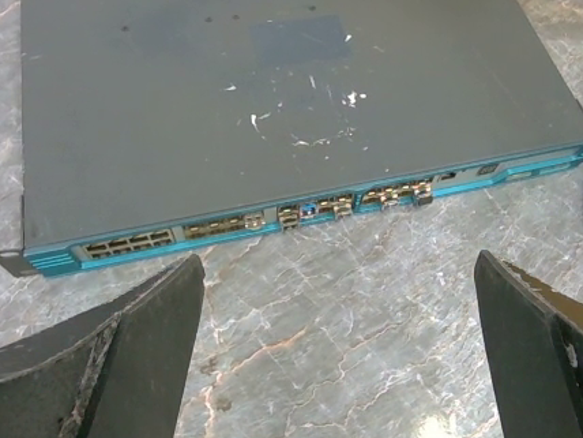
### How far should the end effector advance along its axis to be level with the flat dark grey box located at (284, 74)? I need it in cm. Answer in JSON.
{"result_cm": 27.4}

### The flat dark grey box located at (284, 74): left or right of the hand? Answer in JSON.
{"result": "left"}

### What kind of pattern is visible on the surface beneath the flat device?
Marble-like veining

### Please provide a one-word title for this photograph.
Hardware

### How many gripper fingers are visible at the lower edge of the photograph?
Two gripper fingers

